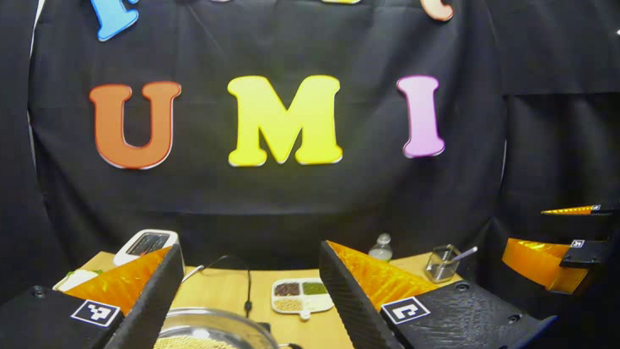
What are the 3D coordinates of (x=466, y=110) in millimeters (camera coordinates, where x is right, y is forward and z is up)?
(616, 889, 240)

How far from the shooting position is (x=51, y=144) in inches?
23.97

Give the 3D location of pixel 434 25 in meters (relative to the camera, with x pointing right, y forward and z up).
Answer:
(0.504, 0.796, 0.586)

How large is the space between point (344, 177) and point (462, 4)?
3.060 ft

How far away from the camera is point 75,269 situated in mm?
721

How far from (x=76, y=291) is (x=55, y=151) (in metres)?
0.953

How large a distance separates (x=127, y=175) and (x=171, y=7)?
0.654 meters

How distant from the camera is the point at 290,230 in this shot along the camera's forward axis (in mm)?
902

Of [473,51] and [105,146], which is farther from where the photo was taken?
[473,51]

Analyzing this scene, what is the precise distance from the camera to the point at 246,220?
862mm

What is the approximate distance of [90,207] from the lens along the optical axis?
2.364 ft

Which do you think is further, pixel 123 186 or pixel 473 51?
pixel 473 51

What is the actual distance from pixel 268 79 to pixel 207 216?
536 mm

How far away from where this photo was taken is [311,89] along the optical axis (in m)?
0.797

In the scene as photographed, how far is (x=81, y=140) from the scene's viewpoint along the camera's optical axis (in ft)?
2.159

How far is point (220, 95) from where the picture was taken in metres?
0.745

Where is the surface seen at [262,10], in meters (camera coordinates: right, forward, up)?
(-0.126, 0.691, 0.577)

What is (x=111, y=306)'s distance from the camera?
0.065 m

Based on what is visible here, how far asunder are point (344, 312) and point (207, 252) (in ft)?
2.860

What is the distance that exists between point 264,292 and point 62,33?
3.953 feet
